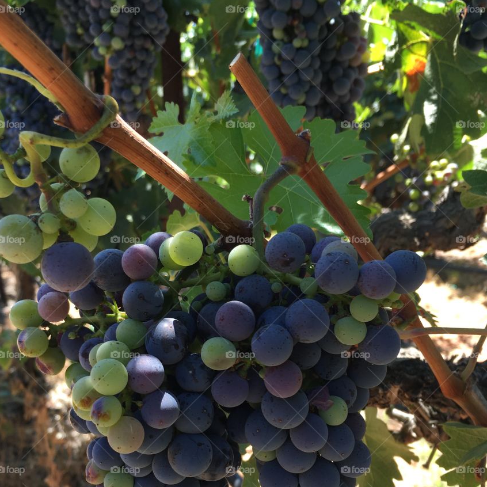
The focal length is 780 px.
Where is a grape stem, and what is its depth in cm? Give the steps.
Position in the image: (262, 200)
Edges: (255, 250), (283, 158)
Size in pixels = sqrt((283 - 255)**2 + (250 - 158)**2) = 96 px
Actual size ~ 2.7 cm
Distance = focal length * actual size / size in pixels = 780 * 2.7 / 96 = 21.9 cm
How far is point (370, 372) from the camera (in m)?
0.231
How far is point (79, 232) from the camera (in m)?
0.209
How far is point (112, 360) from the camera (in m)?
0.203
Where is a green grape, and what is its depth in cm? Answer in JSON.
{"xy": [17, 239], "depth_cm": 19.1}
